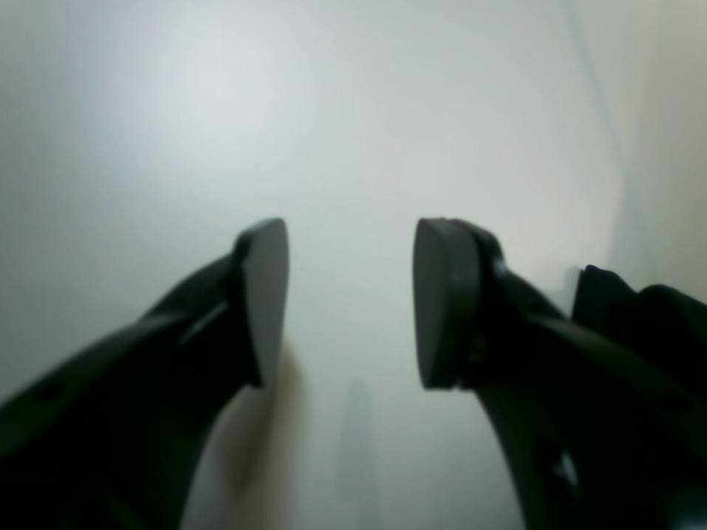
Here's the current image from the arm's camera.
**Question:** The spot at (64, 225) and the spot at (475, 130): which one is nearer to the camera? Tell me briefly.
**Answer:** The closer one is the spot at (64, 225).

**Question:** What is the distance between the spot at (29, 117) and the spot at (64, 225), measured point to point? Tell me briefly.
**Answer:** I get 38 millimetres.

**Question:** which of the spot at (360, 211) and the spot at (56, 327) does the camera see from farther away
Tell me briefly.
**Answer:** Farther: the spot at (360, 211)

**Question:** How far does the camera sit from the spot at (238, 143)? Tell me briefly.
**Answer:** Estimated at 169 millimetres.

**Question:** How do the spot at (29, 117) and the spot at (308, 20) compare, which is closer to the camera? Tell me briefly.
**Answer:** The spot at (29, 117) is closer.

